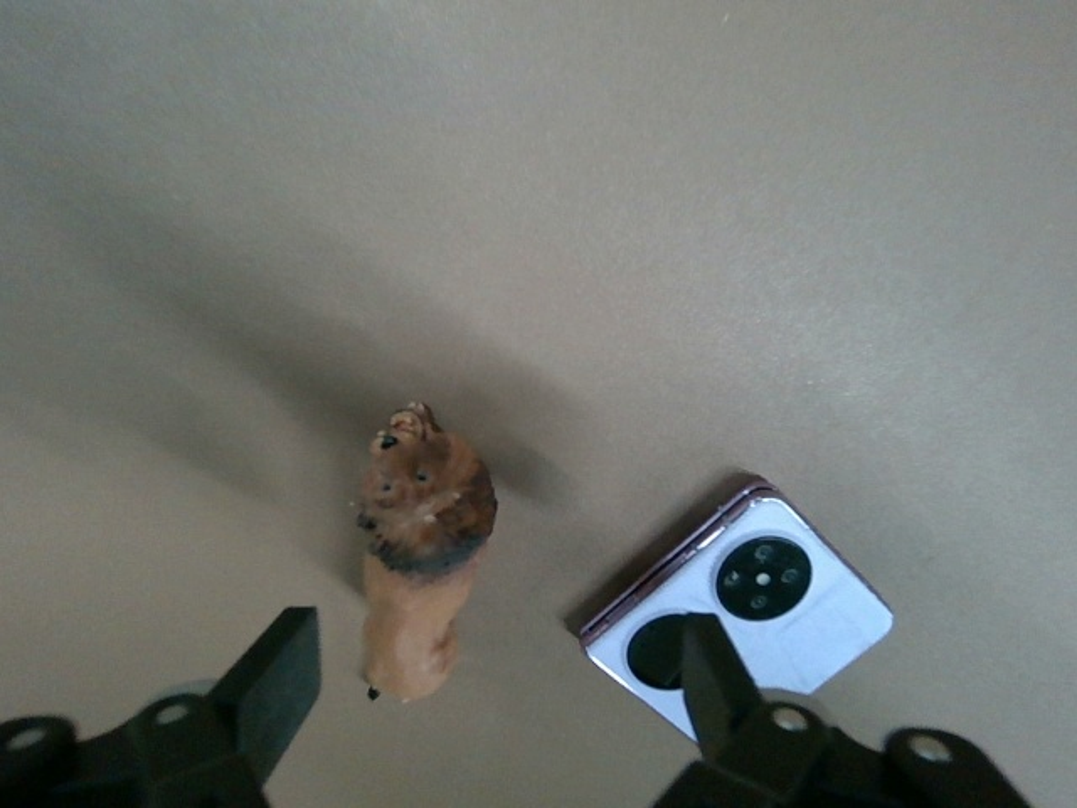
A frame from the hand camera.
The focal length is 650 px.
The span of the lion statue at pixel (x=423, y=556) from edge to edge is 0.026 meters.
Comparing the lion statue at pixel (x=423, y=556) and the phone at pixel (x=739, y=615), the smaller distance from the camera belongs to the lion statue.
